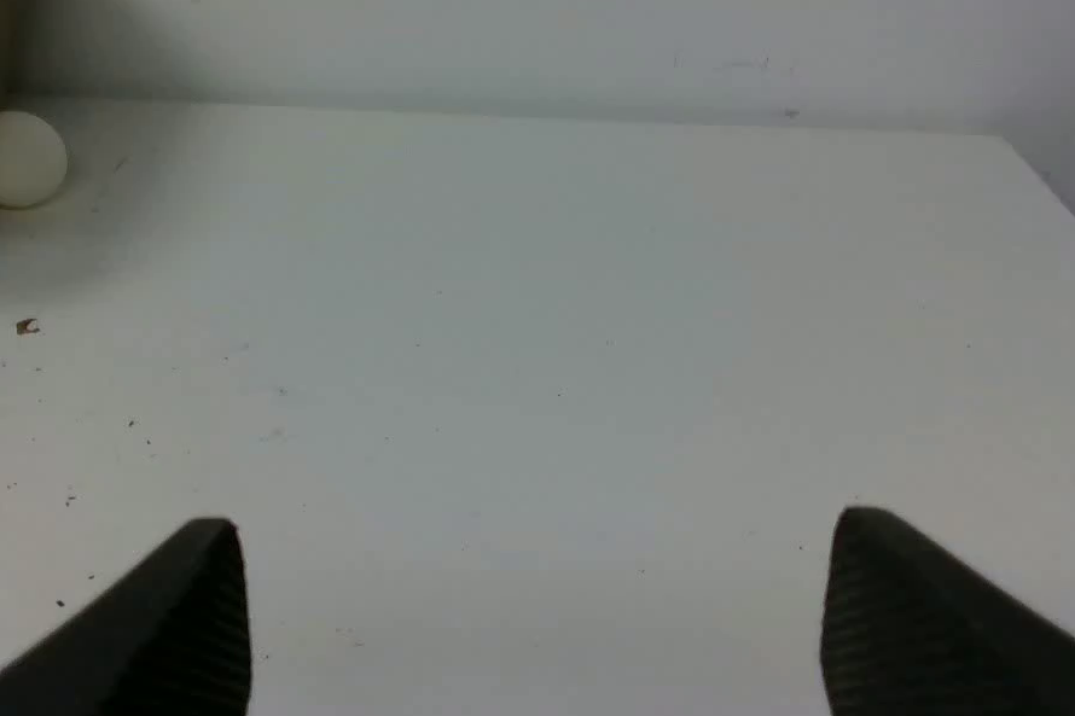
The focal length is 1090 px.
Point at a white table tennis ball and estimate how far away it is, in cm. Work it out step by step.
Location: (16, 152)
Opposite edges: (15, 110), (15, 208)
Apparent span = 208 - 110 = 98 px
Real span: about 4.1 cm
Depth = focal length * real span / apparent span = 1090 * 4.1 / 98 = 45.6 cm
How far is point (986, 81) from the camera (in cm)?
60.4
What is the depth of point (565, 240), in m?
0.485
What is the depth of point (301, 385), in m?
0.391
